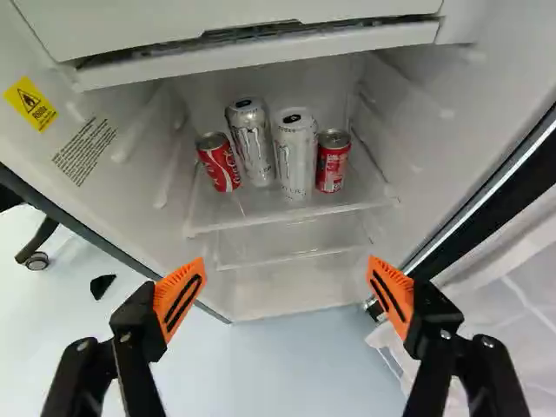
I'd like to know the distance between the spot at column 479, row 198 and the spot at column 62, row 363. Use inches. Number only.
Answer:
15.0
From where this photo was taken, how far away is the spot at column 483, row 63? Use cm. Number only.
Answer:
19.5
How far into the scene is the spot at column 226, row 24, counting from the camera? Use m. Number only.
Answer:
0.163
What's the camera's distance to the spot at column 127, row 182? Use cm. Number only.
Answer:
25.1
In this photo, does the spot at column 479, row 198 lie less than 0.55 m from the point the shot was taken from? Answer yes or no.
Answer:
Yes.
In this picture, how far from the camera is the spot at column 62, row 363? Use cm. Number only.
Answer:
9.0
